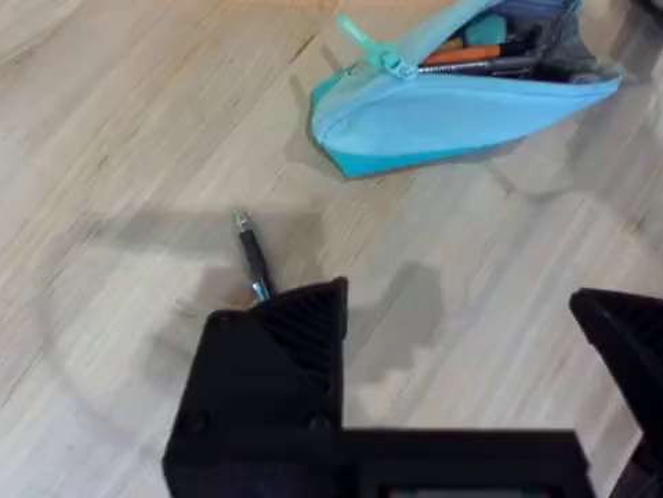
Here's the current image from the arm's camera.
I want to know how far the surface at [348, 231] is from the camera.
The camera is 40.3 centimetres from the surface at [348, 231].

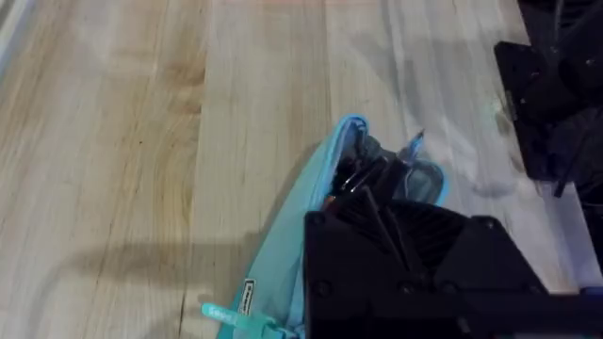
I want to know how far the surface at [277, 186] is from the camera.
The camera is 33.4 centimetres from the surface at [277, 186].

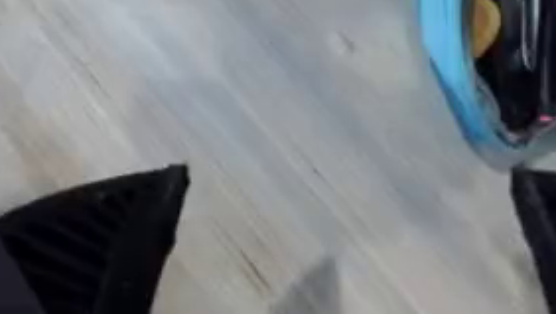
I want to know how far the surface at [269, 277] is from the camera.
The camera is 40.9 centimetres from the surface at [269, 277].

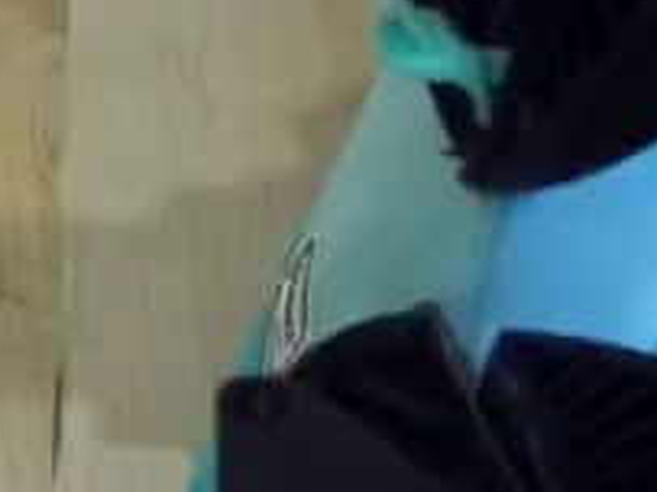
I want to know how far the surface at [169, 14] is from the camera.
The camera is 40.6 centimetres from the surface at [169, 14].

